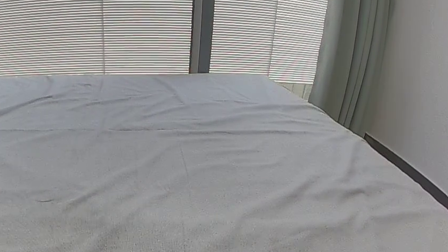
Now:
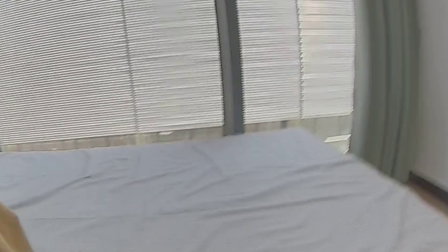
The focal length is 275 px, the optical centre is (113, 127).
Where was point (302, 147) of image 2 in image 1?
[261, 96]
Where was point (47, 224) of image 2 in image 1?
[4, 137]
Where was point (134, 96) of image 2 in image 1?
[103, 40]
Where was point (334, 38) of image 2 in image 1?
[308, 8]
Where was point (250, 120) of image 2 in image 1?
[215, 72]
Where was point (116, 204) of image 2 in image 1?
[74, 123]
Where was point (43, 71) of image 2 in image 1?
[12, 0]
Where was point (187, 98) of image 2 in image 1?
[156, 48]
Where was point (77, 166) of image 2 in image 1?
[39, 93]
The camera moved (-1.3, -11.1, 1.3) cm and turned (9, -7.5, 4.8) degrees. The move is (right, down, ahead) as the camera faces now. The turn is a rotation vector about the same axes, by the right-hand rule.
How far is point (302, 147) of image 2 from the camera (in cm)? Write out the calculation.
Same point in image 1: (261, 96)
Lens distortion: too large to triangulate
Depth ≈ 102.8 cm
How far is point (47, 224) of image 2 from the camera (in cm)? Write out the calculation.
Same point in image 1: (4, 137)
Lens distortion: too large to triangulate
Depth ≈ 76.6 cm
